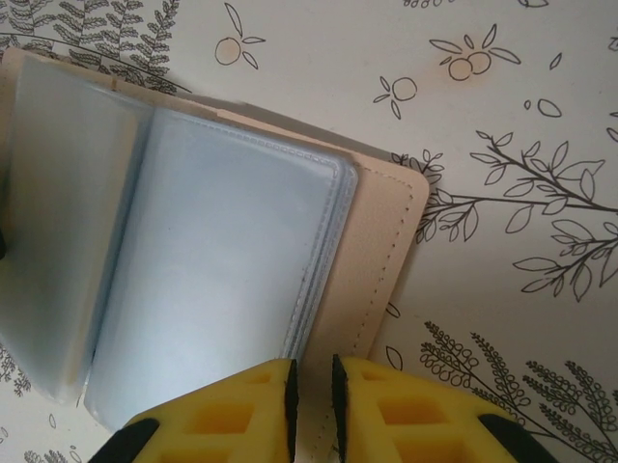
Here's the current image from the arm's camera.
Tell which is farther away: the surface at [463, 41] or the surface at [150, 93].
For the surface at [463, 41] versus the surface at [150, 93], the deeper object is the surface at [150, 93].

depth of the surface at [239, 90]
A rough figure will do.
The range from the camera to the surface at [239, 90] is 11 cm.

For the log: distance between the surface at [239, 90] and the surface at [260, 273]? A rough figure will do.
A straight line from the surface at [239, 90] to the surface at [260, 273] would be 5 cm long.

Calculate the distance from the surface at [425, 362] to the surface at [150, 93]. A rough figure will do.
The distance separating the surface at [425, 362] and the surface at [150, 93] is roughly 11 cm.

Taking depth into account, what's the distance between the surface at [463, 41] and the surface at [182, 230]? A rough figure will do.
A straight line from the surface at [463, 41] to the surface at [182, 230] would be 8 cm long.

Range to the surface at [454, 114]? A rough figure will do.
The depth of the surface at [454, 114] is 8 cm.

distance camera the surface at [425, 362]
A rough figure will do.
Measured from the camera, the surface at [425, 362] is 9 cm away.

